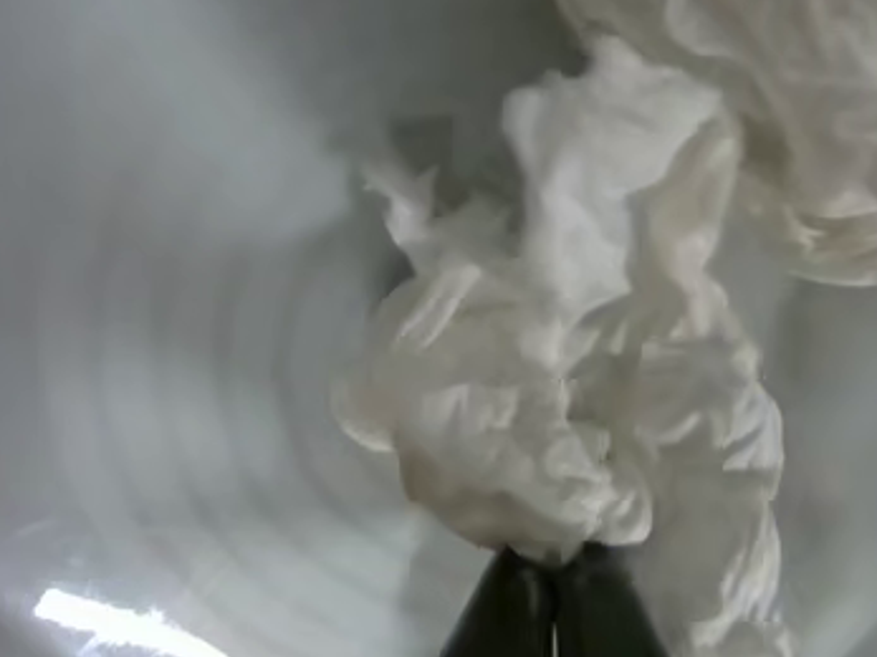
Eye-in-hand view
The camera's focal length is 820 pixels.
The gap from the gripper tips to the crumpled white tissue near (572, 357) is around 24 mm.
Viewed through the wrist-mounted camera, the pale grey-green plate near (31, 243) is displaced vertically from the gripper's boresight by 34 mm up.
The along-axis distance from the fingertips to the pale grey-green plate near (31, 243) works out to 14 mm.
The left/right displacement of the pale grey-green plate near (31, 243) relative to the tool tip is 60 mm left.
